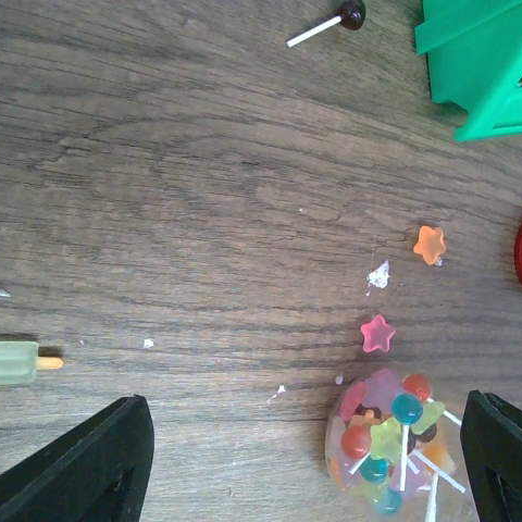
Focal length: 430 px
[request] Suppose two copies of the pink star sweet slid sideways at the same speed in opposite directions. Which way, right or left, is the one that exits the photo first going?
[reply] Right
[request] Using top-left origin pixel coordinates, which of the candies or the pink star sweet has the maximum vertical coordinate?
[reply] The candies
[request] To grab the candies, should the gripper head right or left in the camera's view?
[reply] Right
